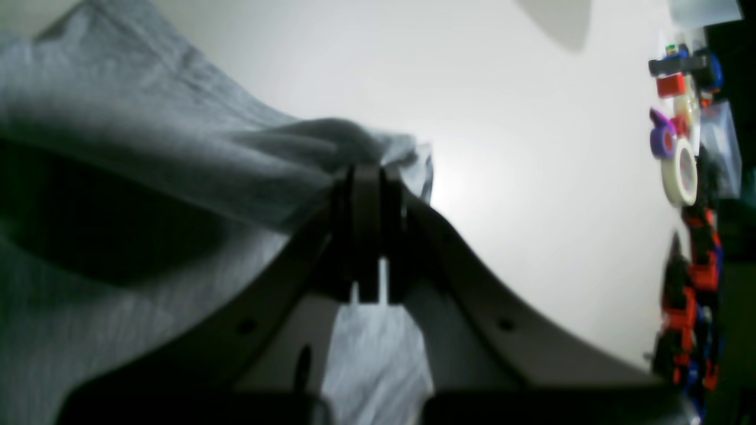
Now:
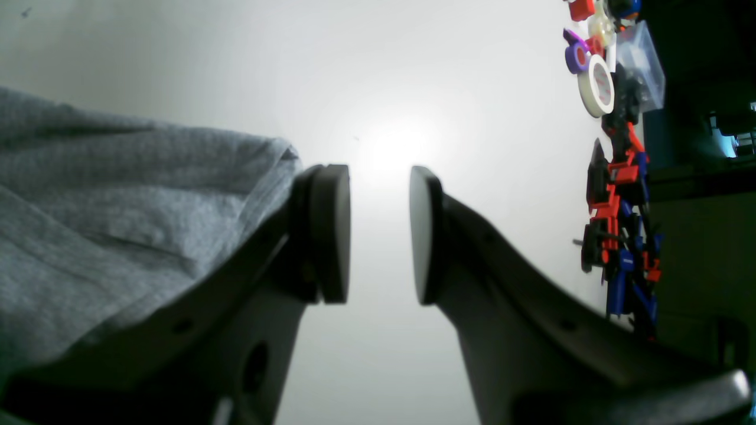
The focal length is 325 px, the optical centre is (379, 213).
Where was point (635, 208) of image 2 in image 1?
[706, 309]
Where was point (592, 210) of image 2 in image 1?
[664, 314]
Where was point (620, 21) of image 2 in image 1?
[701, 94]
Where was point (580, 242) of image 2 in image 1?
[650, 356]
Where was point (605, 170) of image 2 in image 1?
[684, 271]
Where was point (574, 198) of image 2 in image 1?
[646, 306]
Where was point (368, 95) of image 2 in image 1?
hidden
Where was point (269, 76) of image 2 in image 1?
hidden
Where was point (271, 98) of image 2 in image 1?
hidden
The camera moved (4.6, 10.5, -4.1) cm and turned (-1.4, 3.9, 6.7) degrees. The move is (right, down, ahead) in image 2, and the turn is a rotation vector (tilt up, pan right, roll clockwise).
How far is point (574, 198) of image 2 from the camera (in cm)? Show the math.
In image 1: (646, 306)
Lens distortion: small
Without the rotation = (646, 306) rotated by (1.4, -3.9, -6.7) degrees = (617, 264)
Disparity in y = 264 - 198 = 66 px
Pixels from centre = 264 - 213 = 51 px
Depth = (focal length * move down - pixels from centre * move ahead) / disparity = (325 * 10.5 - 51 * (-4.1)) / 66 = (3412.5 - (-209.1)) / 66 = 3621.6 / 66 = 54.9 cm
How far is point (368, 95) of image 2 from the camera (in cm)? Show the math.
In image 1: hidden, so can't triangulate
Depth: about 30.3 cm
